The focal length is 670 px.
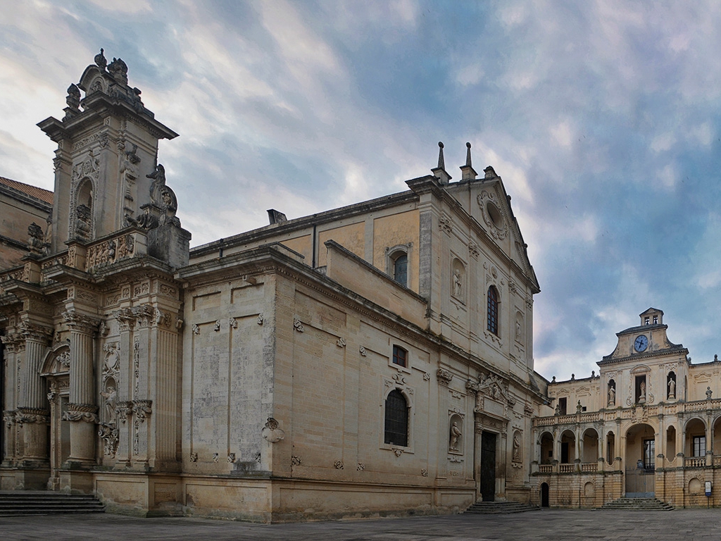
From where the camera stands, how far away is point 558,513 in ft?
105

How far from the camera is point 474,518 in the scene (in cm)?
2413

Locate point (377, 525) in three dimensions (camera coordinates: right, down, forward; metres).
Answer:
(0.46, 7.02, 18.34)

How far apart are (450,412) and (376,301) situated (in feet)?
22.5

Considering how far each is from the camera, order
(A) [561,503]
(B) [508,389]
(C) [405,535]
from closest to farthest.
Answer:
1. (C) [405,535]
2. (B) [508,389]
3. (A) [561,503]

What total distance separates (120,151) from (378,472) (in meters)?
13.7

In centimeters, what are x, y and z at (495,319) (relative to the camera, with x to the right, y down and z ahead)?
(682, 247, 3348)

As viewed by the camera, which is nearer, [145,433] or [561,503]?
[145,433]

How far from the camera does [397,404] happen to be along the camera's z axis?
2348cm

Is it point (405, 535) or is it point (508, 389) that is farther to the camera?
point (508, 389)

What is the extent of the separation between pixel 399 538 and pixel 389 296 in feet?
35.6

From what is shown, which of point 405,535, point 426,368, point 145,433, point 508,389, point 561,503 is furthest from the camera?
point 561,503

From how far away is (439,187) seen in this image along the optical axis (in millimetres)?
26701

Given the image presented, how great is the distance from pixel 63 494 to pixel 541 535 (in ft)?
42.1

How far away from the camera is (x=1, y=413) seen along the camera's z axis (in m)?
24.0

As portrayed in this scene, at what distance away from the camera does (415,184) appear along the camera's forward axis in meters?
26.8

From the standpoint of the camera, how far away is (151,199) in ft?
67.6

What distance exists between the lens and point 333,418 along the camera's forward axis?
19585 mm

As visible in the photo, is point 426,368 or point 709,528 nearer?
point 709,528

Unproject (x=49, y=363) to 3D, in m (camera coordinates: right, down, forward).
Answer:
(-10.17, 3.06, 22.02)

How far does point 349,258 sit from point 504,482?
1582 centimetres

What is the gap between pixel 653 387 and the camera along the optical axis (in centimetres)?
5459

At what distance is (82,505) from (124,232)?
7.68 metres
